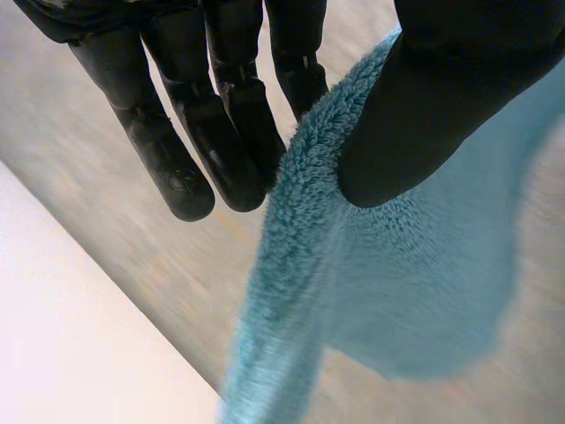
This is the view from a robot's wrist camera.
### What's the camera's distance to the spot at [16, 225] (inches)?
25.2

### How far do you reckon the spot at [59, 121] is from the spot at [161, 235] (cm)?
34.2

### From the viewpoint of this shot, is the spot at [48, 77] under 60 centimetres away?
no

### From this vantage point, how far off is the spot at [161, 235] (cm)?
63.4

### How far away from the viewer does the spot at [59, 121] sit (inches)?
28.0

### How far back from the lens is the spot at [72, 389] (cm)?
54.7

